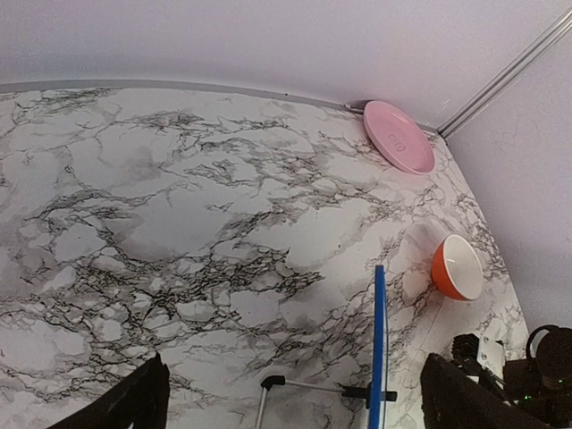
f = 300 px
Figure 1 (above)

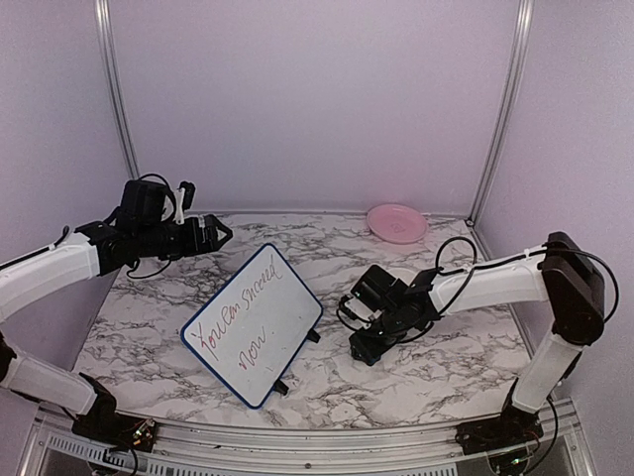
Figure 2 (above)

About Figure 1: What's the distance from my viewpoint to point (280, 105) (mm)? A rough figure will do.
roughly 502 mm
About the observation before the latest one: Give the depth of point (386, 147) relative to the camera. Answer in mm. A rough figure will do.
roughly 583 mm
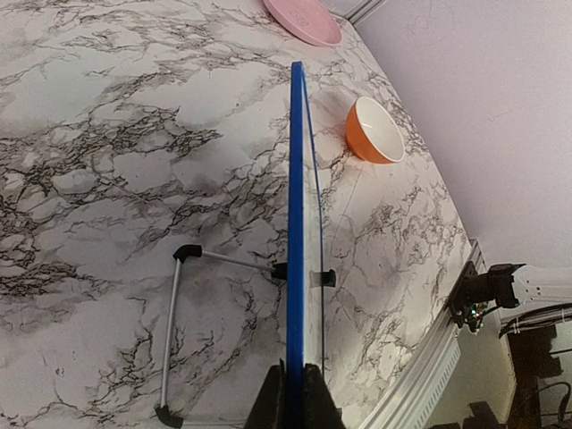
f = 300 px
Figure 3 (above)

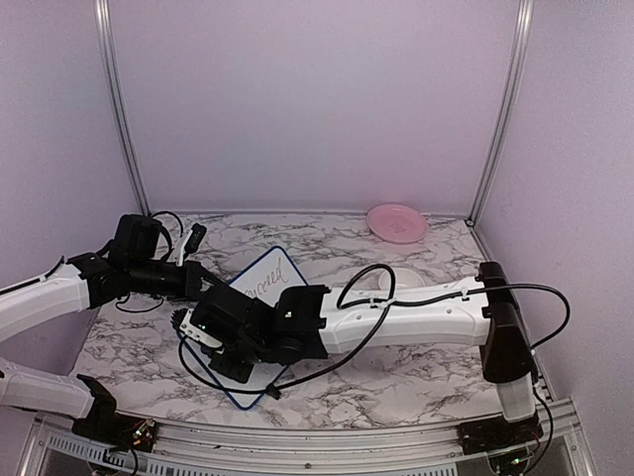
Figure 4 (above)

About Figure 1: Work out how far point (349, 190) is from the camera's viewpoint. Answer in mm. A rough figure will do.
roughly 475 mm
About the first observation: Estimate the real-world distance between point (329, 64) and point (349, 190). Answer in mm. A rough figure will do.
roughly 245 mm
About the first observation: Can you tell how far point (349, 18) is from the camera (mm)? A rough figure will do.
roughly 416 mm
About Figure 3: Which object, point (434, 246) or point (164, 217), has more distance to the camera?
point (434, 246)
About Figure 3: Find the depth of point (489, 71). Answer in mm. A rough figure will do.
roughly 568 mm
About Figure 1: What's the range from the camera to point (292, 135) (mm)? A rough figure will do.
roughly 476 mm
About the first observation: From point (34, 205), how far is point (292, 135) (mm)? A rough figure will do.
roughly 384 mm
